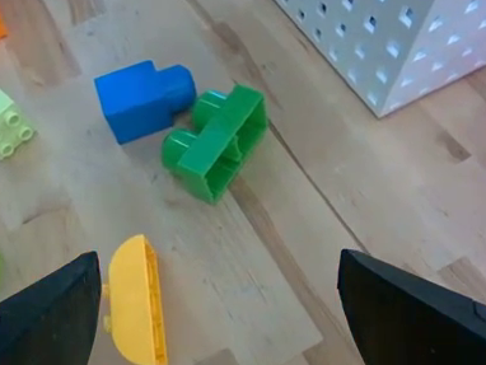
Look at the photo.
If the robot picked up the blue brick @ (143, 99), it would carry it to the green brick @ (218, 141) by moving it to the right in the frame.
best vertical move in the frame to get closer to the blue brick @ (143, 99): up
